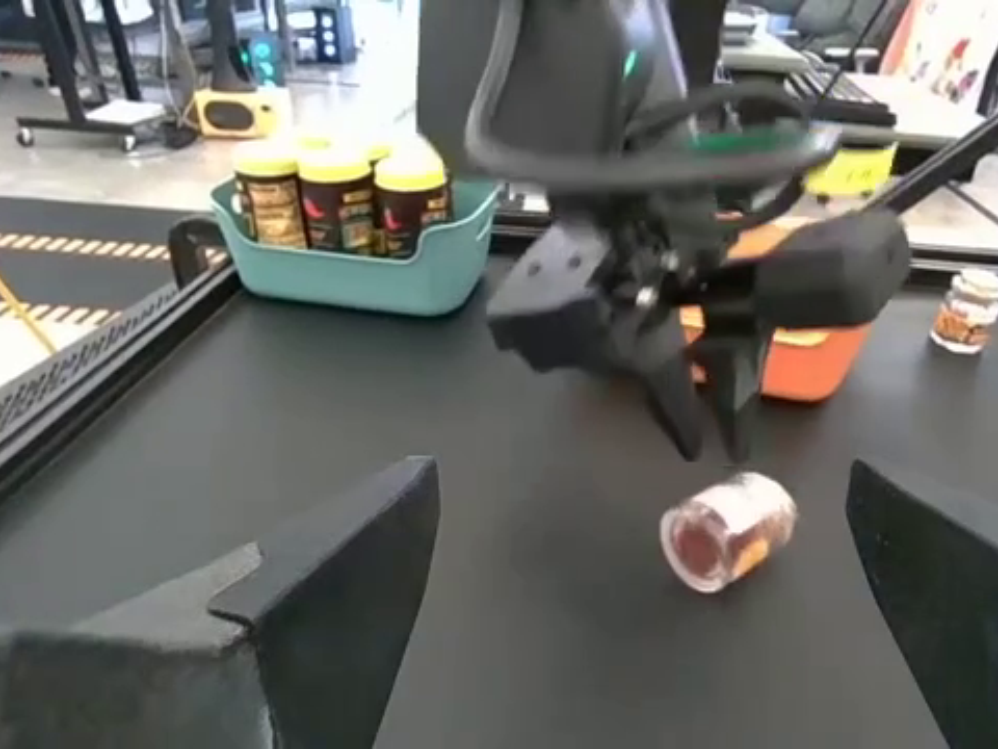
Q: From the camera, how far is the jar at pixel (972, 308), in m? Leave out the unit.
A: 0.520
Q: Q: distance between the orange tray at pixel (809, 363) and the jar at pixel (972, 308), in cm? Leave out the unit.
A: 18.3
